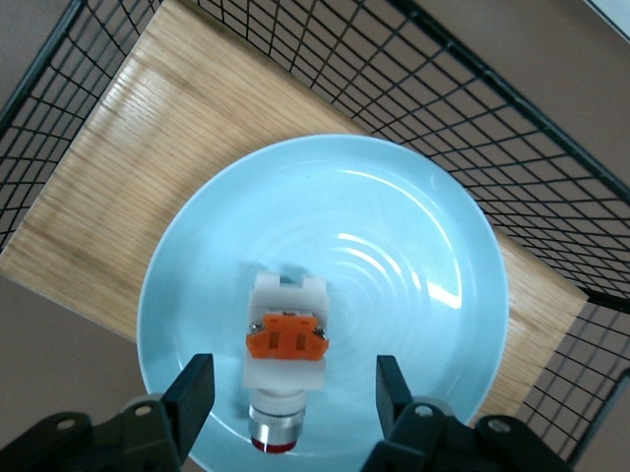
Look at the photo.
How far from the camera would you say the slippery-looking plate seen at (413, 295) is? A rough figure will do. 8 in.
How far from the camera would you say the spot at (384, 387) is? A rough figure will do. 5 in.
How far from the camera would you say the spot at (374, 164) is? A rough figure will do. 7 in.
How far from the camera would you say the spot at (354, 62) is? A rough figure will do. 14 in.
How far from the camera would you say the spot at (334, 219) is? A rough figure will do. 7 in.
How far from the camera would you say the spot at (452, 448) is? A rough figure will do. 4 in.
